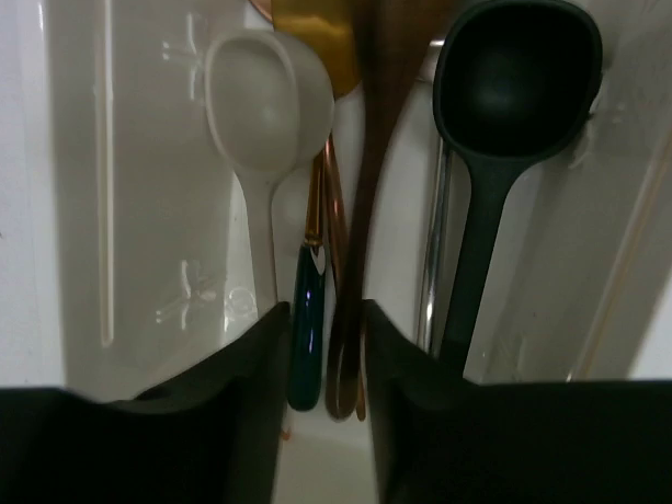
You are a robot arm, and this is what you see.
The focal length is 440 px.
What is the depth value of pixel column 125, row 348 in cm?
13.6 cm.
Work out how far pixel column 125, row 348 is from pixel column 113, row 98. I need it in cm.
7.5 cm.
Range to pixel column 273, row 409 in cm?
10.3 cm.
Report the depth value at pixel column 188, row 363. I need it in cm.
18.0 cm.
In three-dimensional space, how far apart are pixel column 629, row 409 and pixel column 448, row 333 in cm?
13.1 cm.
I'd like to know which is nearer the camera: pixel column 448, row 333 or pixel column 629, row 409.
Pixel column 629, row 409.
